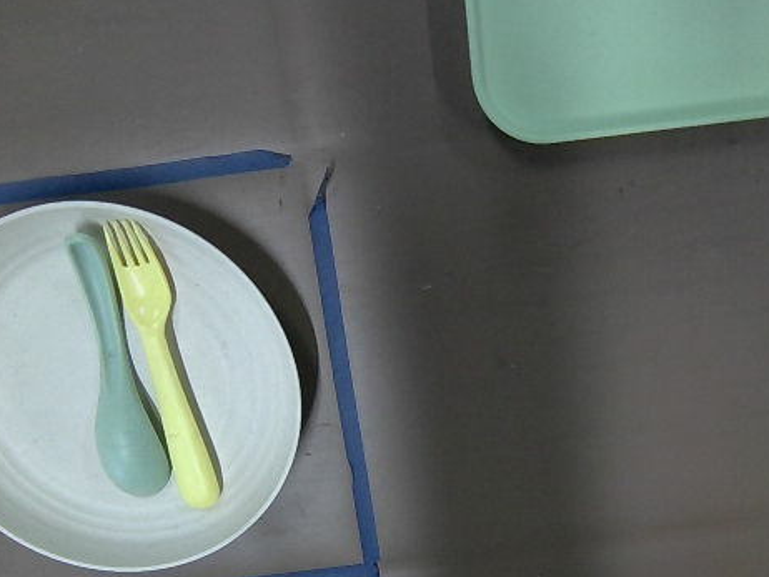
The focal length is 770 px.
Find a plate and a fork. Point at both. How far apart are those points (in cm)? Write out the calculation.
Plate: at (5, 355), depth ≈ 41.1 cm
Fork: at (142, 280), depth ≈ 38.0 cm
Gap in the image plane ≈ 9.1 cm
Depth gap = 41.1 - 38.0 = 3.1 cm
Distance = √(gap in the image plane² + depth gap²) = √(9.1² + 3.1²) = 9.6 cm
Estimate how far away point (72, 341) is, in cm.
40.9
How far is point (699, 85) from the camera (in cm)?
36.9
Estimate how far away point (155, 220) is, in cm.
36.5
